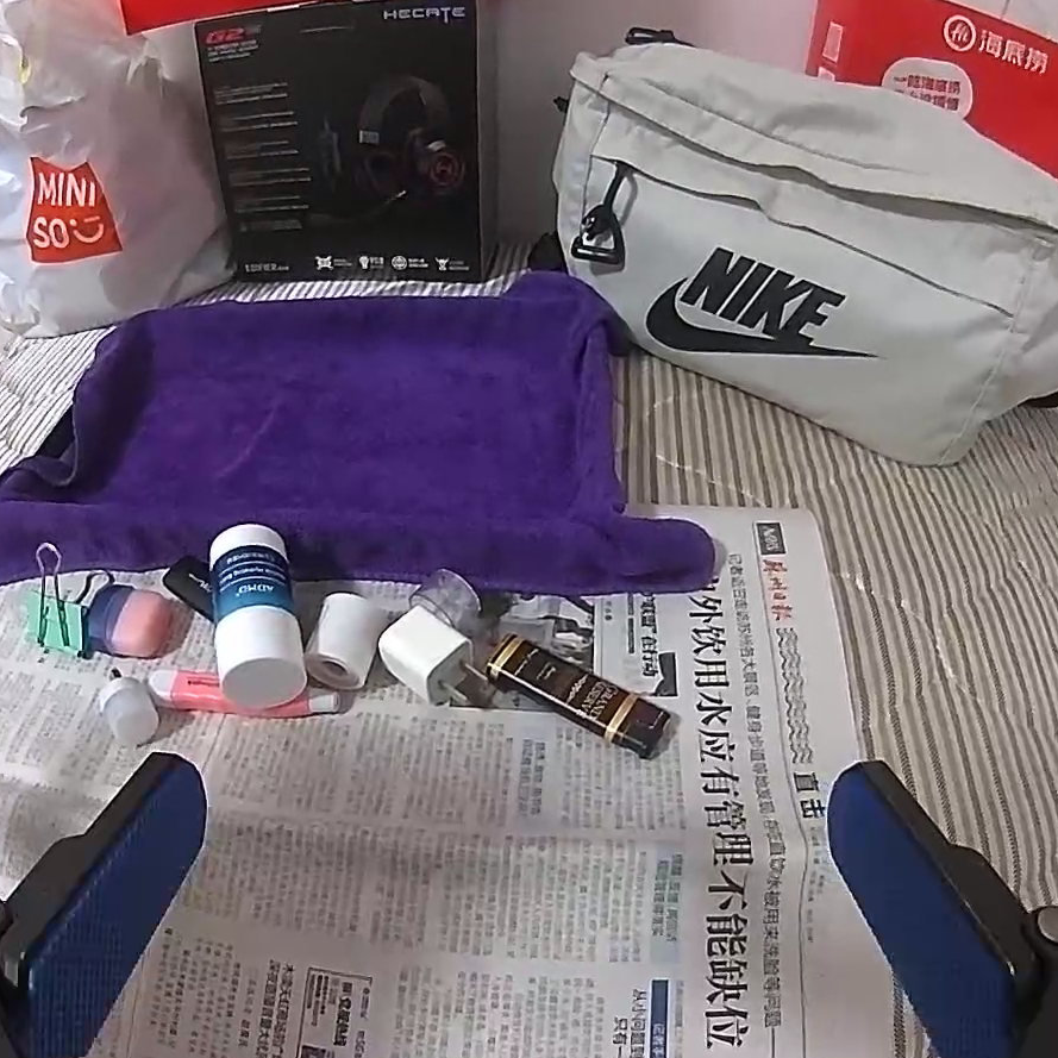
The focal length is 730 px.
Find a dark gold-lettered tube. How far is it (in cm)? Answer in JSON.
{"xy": [582, 696], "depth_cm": 29.6}
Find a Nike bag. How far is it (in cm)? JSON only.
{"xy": [838, 277], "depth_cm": 36.5}
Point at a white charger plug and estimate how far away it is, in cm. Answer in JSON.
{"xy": [427, 655], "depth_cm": 29.2}
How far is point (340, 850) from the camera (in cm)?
25.4
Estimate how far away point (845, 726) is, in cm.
28.9
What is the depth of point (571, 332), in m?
0.447
